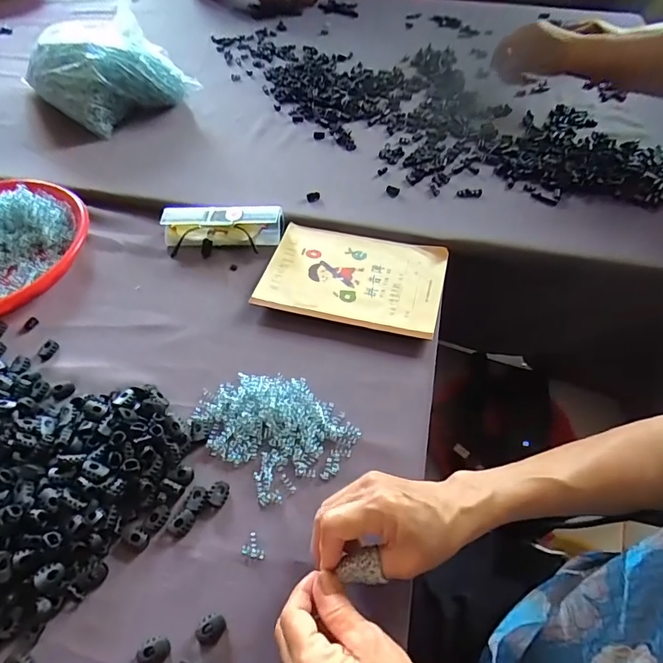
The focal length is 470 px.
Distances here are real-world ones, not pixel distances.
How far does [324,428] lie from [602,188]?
0.520 meters

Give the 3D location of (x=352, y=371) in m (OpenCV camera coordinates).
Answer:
(0.022, 0.042, 0.495)

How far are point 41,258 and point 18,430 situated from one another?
27.1 centimetres

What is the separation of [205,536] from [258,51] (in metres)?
0.966

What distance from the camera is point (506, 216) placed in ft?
2.079

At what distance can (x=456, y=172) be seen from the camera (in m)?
0.686

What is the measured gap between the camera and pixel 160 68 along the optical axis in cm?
77.4

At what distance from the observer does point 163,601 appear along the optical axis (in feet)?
1.196

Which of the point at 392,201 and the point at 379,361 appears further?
the point at 392,201

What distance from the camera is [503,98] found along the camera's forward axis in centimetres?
83.4

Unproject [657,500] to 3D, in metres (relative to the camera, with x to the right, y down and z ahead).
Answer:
(0.250, 0.130, 0.359)

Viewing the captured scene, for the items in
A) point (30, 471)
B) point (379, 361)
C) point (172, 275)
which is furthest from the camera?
point (172, 275)

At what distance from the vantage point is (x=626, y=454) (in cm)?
36.8

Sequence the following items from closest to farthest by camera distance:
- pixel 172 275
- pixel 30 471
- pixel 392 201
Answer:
pixel 30 471 < pixel 172 275 < pixel 392 201

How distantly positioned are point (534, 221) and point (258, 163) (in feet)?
1.349

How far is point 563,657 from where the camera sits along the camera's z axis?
0.978 ft

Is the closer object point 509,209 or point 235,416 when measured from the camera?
point 235,416

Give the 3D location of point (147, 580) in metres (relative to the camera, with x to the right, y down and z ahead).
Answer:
(-0.147, 0.199, 0.373)

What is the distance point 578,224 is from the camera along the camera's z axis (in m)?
0.630

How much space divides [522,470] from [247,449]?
0.237 metres

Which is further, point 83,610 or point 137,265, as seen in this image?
point 137,265

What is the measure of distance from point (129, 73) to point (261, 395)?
606 millimetres

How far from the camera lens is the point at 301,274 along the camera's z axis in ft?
1.867
